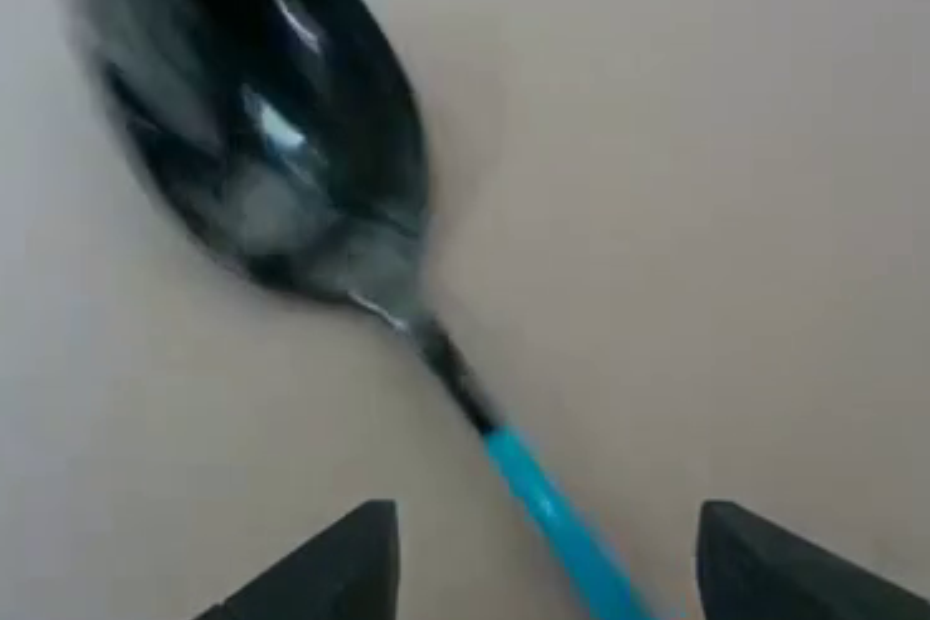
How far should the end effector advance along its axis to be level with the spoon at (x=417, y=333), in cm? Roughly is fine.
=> 3 cm
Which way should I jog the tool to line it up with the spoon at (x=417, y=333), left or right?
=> Left
